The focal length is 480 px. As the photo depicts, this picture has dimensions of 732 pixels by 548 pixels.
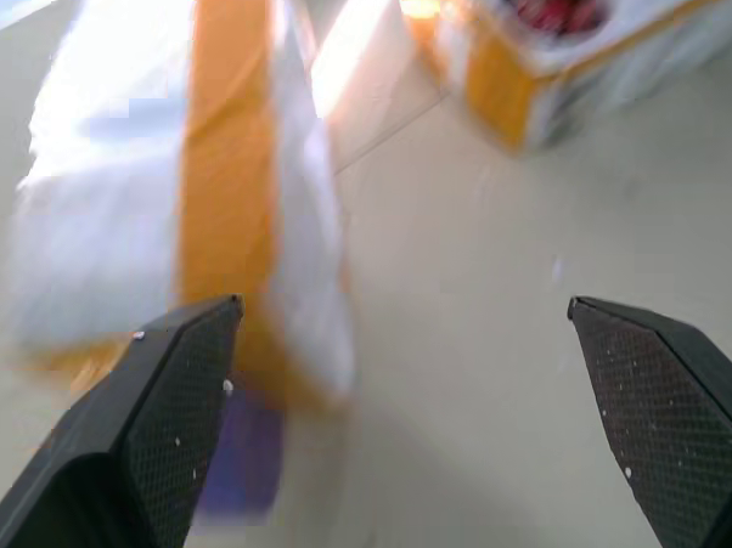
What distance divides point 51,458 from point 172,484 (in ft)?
0.06

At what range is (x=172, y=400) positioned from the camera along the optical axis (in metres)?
0.07

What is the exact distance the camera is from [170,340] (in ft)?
0.24

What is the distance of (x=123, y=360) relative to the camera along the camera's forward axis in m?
0.07

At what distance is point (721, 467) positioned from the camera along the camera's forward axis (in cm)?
6.0

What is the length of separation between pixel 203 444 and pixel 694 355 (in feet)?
0.25

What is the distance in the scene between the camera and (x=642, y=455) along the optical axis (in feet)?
0.25

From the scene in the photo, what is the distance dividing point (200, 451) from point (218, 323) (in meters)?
0.02

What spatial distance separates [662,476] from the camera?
71 millimetres

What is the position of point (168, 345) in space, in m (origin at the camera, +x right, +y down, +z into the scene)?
(-0.029, 0.011, 0.071)

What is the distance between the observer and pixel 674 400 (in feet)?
0.23

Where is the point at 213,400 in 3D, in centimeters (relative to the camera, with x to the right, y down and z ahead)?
(-2.7, 2.3, 8.5)

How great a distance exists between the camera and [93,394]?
0.207 feet

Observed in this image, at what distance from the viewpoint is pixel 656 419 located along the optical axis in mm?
73

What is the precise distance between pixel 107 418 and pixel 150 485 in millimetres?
11

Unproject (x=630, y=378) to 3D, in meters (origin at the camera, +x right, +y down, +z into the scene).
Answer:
(0.045, 0.018, 0.081)
